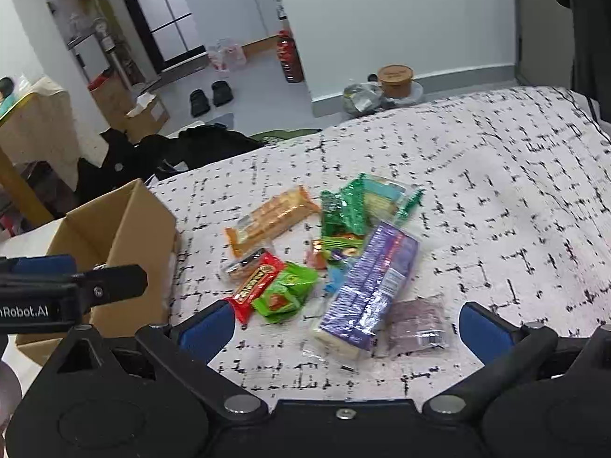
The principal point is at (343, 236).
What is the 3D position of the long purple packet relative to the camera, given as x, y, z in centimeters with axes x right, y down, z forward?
(2.4, 4.6, 26.3)
